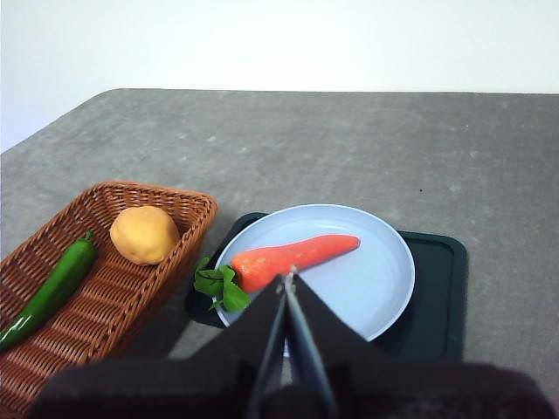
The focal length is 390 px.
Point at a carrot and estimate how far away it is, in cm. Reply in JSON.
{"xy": [293, 257], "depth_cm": 40.0}
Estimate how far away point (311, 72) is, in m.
0.770
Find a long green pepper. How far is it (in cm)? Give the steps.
Pixel: (51, 291)
Endpoints: (40, 288), (62, 305)
Span in the image = √((62 - 40)² + (305 - 288)²) = 28 px
True span ≈ 2.9 cm
Depth = focal length × true span / span in the image = 390 × 2.9 / 28 = 40.4 cm
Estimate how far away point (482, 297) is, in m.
0.371
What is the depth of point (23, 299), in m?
0.435
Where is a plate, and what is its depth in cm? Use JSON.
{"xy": [367, 283], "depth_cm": 39.4}
